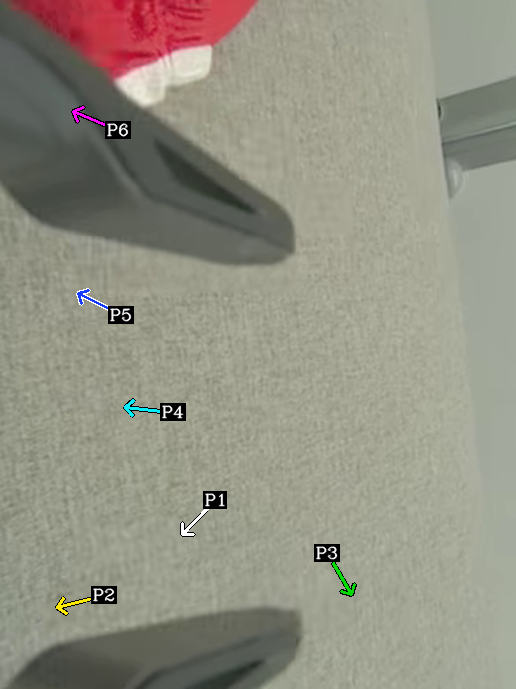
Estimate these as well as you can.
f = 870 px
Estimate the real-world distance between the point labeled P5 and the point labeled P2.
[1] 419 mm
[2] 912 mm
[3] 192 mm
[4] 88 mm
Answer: [4]
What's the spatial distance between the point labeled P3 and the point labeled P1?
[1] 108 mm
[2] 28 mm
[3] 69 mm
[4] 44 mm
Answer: [1]
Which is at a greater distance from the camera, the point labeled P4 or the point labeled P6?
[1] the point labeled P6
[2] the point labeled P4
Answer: [2]
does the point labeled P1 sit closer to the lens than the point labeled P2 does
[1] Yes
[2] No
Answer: [2]
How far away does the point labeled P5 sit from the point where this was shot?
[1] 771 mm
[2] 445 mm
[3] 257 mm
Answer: [3]
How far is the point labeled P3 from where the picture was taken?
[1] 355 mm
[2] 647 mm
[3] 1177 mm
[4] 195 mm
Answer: [1]
